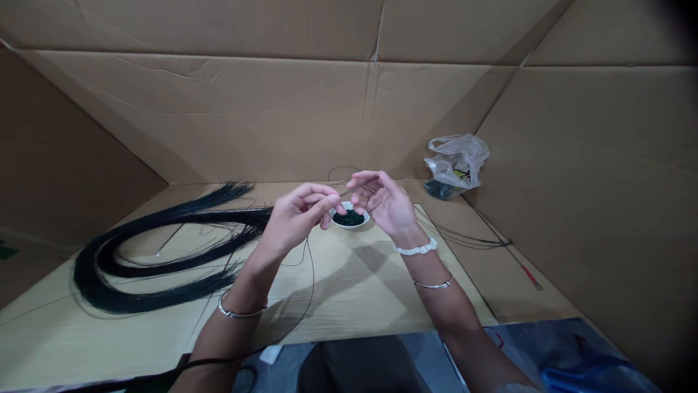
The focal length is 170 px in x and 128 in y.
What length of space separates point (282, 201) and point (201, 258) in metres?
0.379

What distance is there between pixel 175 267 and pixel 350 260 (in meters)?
0.394

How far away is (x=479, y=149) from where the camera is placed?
48.1 cm

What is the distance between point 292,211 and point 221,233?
1.311 ft

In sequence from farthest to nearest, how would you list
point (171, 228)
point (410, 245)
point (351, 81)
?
point (171, 228)
point (351, 81)
point (410, 245)

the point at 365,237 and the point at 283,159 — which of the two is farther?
the point at 283,159

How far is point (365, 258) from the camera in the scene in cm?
41.2

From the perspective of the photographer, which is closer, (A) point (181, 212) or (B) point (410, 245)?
(B) point (410, 245)

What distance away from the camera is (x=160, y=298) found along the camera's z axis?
1.088ft

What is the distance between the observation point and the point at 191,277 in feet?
1.197

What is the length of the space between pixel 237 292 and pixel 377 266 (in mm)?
291

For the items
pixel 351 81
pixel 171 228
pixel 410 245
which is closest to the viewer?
pixel 410 245

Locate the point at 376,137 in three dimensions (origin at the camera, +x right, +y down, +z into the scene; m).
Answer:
(0.095, -0.255, 0.546)

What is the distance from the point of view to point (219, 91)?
43.1 cm

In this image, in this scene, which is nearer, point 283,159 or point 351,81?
point 351,81

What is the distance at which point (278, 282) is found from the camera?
36.6 cm

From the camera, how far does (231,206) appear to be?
538mm

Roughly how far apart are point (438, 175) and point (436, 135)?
191mm

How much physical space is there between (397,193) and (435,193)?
1.504 feet

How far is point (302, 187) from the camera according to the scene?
0.210 meters

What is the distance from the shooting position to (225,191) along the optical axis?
1.953ft

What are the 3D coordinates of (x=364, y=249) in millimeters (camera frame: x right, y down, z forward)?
(45, 174, 437)

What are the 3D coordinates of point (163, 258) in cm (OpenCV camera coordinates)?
(-43.3, 19.0, 40.2)
